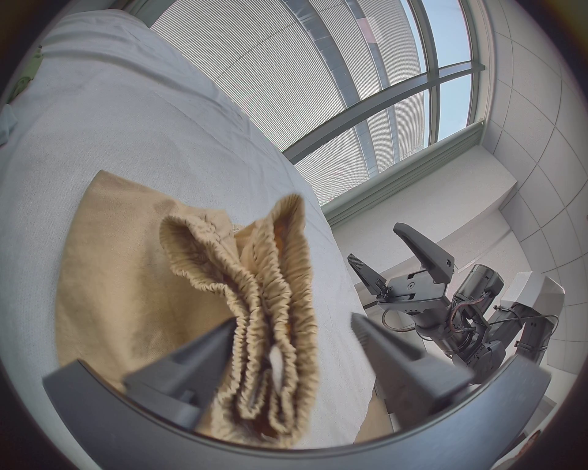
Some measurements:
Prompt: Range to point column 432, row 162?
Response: Around 56.5 in.

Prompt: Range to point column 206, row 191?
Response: Around 9.4 in.

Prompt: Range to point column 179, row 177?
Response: Around 7.8 in.

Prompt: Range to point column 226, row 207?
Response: Around 10.5 in.

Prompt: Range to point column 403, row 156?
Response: Around 56.7 in.

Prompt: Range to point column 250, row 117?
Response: Around 36.8 in.

